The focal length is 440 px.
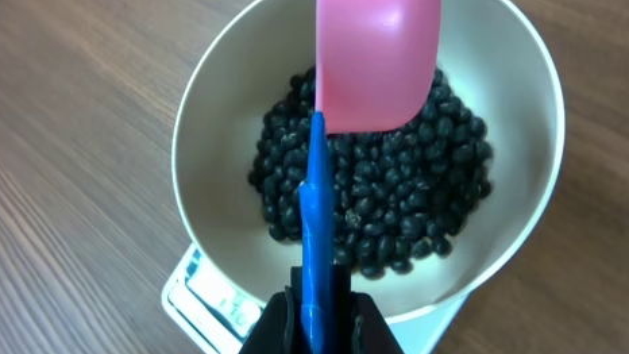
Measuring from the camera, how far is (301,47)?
9.73 inches

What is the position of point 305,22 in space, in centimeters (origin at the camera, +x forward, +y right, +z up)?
(23.5, -0.5, 8.4)

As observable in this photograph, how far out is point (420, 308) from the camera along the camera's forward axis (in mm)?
153

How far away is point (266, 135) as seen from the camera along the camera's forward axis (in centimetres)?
25.0

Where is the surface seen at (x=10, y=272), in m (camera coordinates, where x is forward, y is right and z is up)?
(0.356, -0.242, -0.075)

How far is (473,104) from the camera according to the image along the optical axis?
0.743 ft

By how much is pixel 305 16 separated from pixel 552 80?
0.129 meters

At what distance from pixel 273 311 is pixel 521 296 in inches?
7.83

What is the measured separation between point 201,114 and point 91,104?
0.213 metres

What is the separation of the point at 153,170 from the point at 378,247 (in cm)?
20.0

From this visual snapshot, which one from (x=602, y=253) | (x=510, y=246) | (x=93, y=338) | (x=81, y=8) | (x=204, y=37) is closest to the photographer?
(x=510, y=246)

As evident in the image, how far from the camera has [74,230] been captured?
346 mm

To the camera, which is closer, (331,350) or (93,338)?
(331,350)

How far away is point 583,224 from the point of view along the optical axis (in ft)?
0.774

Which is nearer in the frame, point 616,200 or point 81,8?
point 616,200

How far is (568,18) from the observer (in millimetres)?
270

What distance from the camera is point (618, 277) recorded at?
0.224 metres

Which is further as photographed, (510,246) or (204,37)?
(204,37)

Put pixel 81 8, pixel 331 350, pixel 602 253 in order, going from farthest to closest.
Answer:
pixel 81 8
pixel 602 253
pixel 331 350

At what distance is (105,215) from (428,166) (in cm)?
25.1

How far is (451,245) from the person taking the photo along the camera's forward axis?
21.2 cm

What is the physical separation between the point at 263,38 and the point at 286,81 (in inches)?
1.29

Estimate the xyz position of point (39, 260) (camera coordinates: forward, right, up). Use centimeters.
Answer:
(34.9, -21.5, -6.5)
